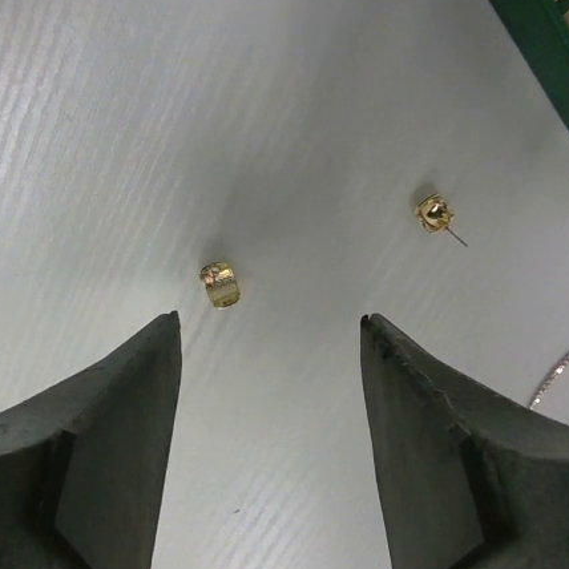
Operator: Versus the green case at (553,65), is the tiny stud earring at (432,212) further right or further left in the image?
Robot: left
Operator: which direction does the gold stud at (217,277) need to be dragged to reach the tiny stud earring, right or left?
Robot: right
Operator: Picture-wise, does getting the green case at (553,65) to the tiny stud earring require moving it down or up?
Robot: down
Operator: With respect to the picture, does the green case at (553,65) head down or up to reach the gold stud?
Robot: down
